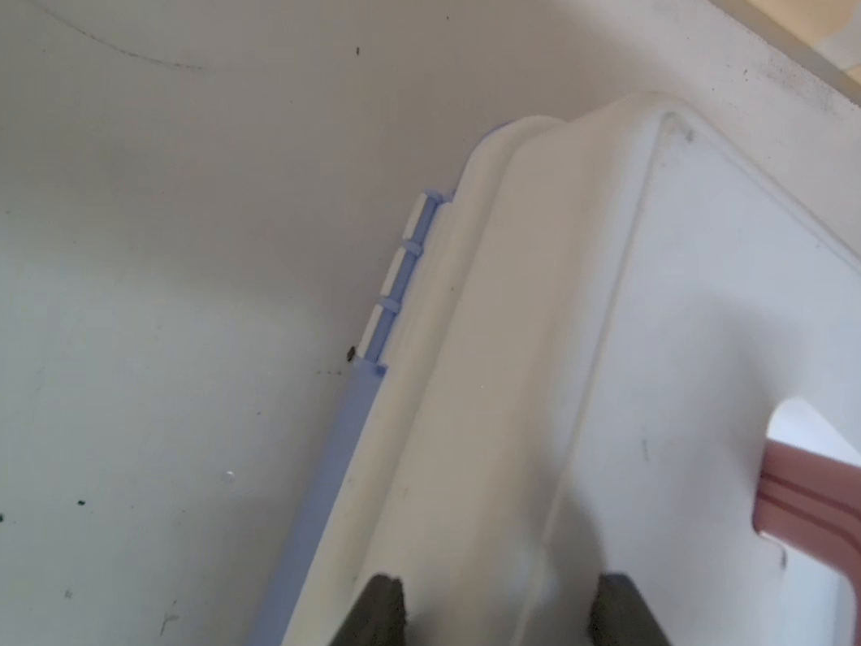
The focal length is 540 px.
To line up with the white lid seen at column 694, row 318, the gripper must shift right.
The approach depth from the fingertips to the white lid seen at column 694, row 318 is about 1 in.
